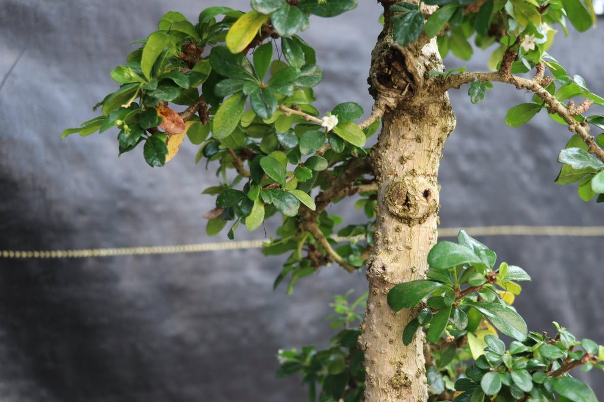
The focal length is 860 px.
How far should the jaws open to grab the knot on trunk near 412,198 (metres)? 0.032
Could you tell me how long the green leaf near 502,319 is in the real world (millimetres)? 40
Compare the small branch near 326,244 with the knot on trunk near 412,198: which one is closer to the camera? knot on trunk
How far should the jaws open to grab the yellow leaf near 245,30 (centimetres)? 1.4
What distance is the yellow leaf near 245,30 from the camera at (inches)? 19.2
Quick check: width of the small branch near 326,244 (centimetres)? 0.6
